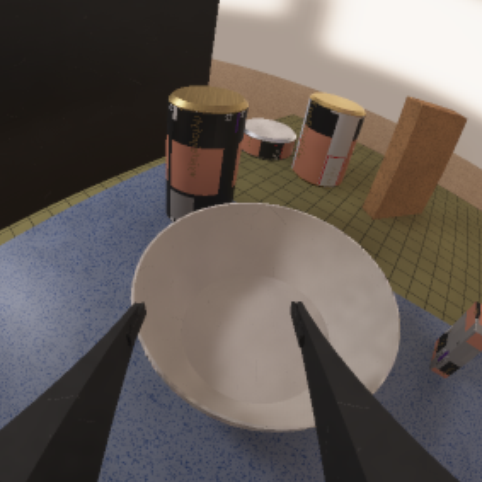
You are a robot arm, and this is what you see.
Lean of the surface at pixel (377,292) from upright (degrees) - 10°
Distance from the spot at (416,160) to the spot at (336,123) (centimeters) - 10.4 centimetres
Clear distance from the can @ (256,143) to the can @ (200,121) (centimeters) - 11.8 centimetres
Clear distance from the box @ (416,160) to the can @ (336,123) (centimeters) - 4.6 centimetres
